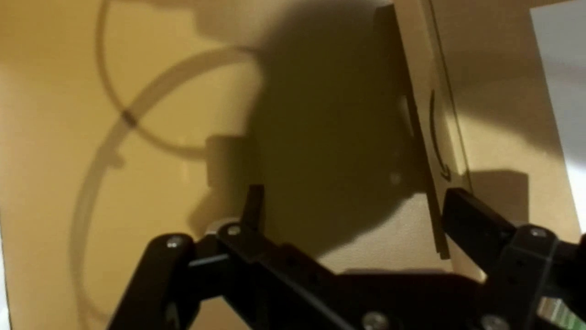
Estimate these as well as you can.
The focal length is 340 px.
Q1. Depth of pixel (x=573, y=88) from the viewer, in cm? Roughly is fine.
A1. approximately 16 centimetres

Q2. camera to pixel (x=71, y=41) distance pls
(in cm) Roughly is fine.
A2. approximately 23 centimetres

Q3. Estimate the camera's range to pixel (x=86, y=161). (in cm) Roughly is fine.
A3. approximately 23 centimetres

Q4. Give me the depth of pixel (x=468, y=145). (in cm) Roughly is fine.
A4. approximately 17 centimetres

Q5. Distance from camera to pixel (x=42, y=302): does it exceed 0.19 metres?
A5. yep

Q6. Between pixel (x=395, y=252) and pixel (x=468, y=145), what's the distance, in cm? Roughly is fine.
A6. approximately 8 centimetres

